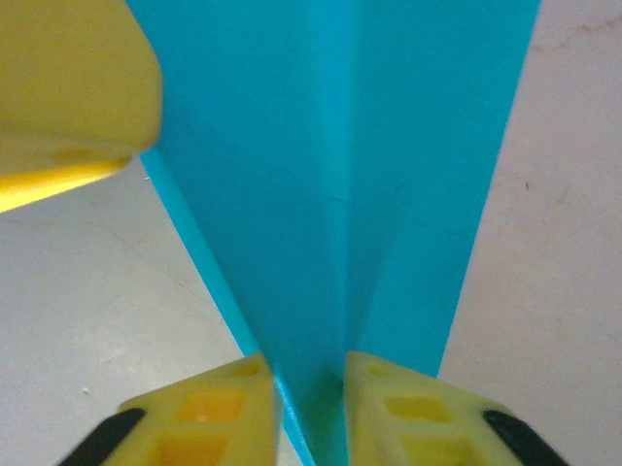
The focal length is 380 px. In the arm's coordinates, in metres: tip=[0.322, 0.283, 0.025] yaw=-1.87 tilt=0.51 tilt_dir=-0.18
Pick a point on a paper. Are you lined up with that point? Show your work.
Paper: pixel (340, 193)
Going straight down, the gripper lands at: (316, 361)
Error right in the image ≈ 0.006 m
Error up in the image ≈ 0.044 m
Image right, in the arm's axes = (cos(yaw), sin(yaw)) = (cos(-1.87), sin(-1.87)) = (-0.295, -0.956)
Image up, in the arm's axes = (-sin(yaw), cos(yaw)) = (0.956, -0.295)
Move = error right · image right + error up · image up = 0.006 · (-0.295, -0.956) + 0.044 · (0.956, -0.295) = (0.040, -0.019) m
New position = tip + move = (0.322, 0.283) + (0.040, -0.019) = (0.362, 0.264) m
Distance to move = √(0.040² + (-0.019)²) = 0.044 m
Lined up (within 0.02 m)? 0.044 ≥ 0.02, so no
